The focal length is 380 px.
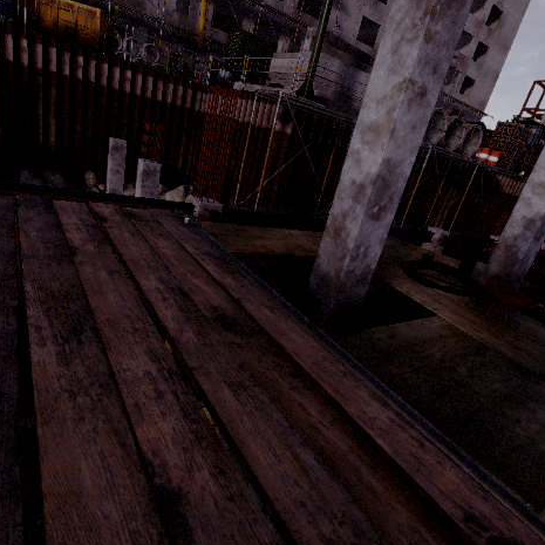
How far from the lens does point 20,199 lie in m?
2.17

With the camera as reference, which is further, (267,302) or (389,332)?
(389,332)

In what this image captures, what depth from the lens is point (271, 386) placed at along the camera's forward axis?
44.1 inches

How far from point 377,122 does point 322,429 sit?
4.40 metres

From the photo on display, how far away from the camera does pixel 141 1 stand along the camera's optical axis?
100ft

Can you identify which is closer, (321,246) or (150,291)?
(150,291)

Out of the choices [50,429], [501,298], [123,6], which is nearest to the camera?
[50,429]

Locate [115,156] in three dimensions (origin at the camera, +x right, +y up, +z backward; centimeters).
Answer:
(-687, 500, -1688)

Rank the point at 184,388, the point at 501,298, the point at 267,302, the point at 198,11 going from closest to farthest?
1. the point at 184,388
2. the point at 267,302
3. the point at 501,298
4. the point at 198,11

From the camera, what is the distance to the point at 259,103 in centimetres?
1580

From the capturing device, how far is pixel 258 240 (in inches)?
293

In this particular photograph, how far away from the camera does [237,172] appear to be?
56.3 feet

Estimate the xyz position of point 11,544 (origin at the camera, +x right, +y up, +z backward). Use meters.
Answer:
(-0.40, -0.42, -0.56)

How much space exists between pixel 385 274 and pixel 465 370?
120 inches

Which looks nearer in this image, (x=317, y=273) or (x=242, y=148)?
(x=317, y=273)

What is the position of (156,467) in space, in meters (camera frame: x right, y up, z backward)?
(-0.24, -0.40, -0.74)

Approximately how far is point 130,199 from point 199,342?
307 inches

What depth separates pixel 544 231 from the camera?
777cm

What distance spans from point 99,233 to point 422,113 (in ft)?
13.6

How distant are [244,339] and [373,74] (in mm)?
4469

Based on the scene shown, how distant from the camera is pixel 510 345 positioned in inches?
210

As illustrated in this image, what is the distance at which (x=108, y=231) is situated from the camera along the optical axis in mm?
2029

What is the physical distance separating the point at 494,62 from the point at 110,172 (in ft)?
191
